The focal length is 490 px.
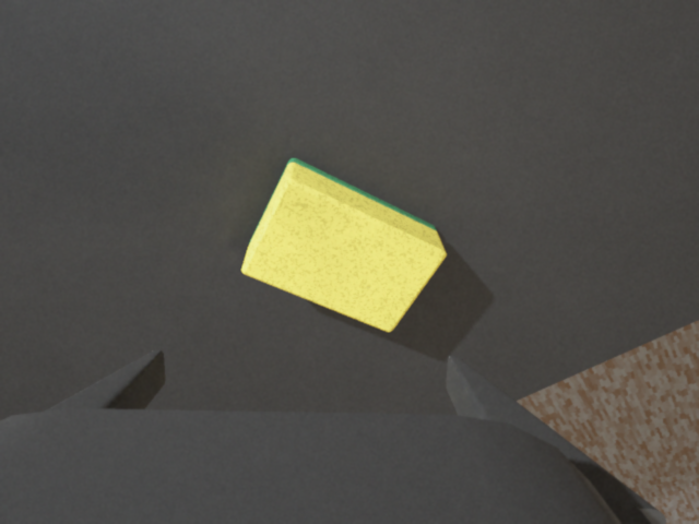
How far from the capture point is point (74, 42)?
215mm

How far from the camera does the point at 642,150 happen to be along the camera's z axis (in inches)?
9.84

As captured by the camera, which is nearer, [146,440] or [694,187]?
[146,440]

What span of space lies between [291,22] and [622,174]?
18.4 cm

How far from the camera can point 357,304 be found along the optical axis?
0.836 ft

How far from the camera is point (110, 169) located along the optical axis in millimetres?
246

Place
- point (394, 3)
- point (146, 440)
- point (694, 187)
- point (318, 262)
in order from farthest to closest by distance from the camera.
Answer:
point (694, 187), point (318, 262), point (394, 3), point (146, 440)

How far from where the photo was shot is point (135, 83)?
0.738ft

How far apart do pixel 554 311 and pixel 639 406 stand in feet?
4.191

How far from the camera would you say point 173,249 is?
27.0 centimetres

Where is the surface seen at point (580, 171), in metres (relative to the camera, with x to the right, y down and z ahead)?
(0.121, -0.047, 0.255)

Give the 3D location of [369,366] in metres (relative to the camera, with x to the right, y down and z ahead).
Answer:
(0.013, 0.069, 0.320)

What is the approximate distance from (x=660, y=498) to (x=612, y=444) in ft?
1.158

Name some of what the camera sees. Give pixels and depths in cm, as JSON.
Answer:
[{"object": "sponge", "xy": [342, 248], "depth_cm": 23.7}]

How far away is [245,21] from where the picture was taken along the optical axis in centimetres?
21.3

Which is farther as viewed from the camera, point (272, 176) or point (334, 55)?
point (272, 176)

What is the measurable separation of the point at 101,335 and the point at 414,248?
201 millimetres

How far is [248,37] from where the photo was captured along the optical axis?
0.217 meters
